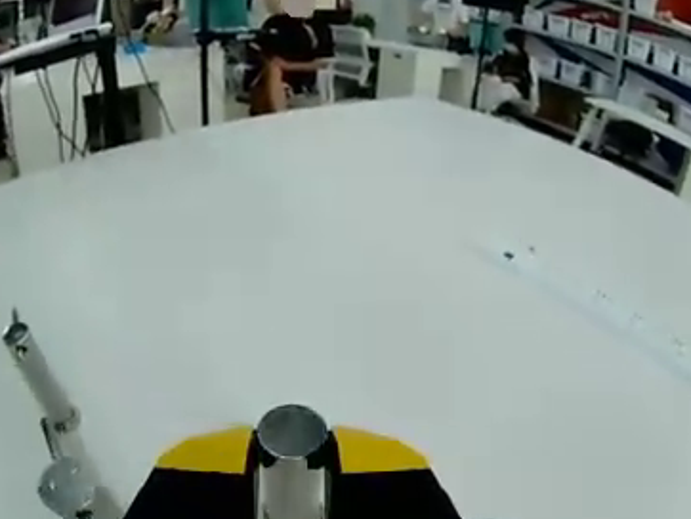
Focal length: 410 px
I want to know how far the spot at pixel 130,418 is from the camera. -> Around 16.7 centimetres
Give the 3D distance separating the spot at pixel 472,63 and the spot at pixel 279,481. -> Around 431.1 centimetres
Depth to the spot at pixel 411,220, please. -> Around 37.6 centimetres
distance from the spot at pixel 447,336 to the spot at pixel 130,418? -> Around 18.8 centimetres
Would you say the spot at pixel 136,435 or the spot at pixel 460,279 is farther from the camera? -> The spot at pixel 460,279
